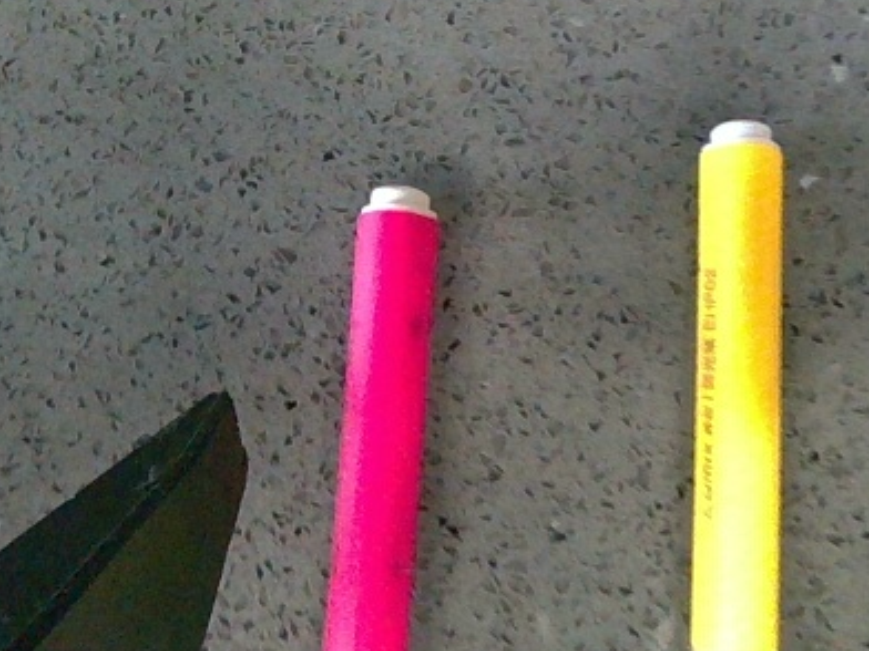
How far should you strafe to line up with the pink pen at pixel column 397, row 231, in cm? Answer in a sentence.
The side offset from the fingertips to the pink pen works out to 2.9 cm left.
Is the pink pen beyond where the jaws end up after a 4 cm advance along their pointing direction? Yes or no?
Yes.
